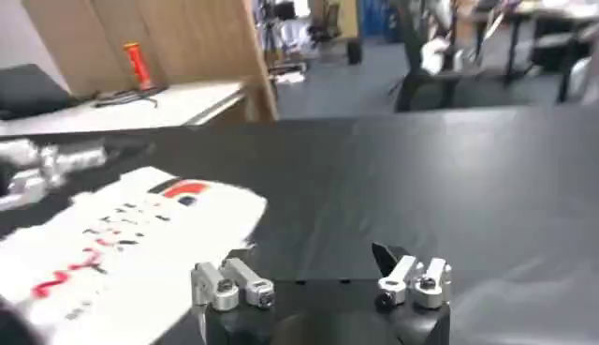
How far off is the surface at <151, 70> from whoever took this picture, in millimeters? roughly 1633 mm
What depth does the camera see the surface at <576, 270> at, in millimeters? roughly 247 mm
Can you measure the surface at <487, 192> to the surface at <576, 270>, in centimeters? roughly 12.0 cm
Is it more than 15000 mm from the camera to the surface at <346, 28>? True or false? false
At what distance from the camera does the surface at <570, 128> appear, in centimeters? roughly 44.0 cm
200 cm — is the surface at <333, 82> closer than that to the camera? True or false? false
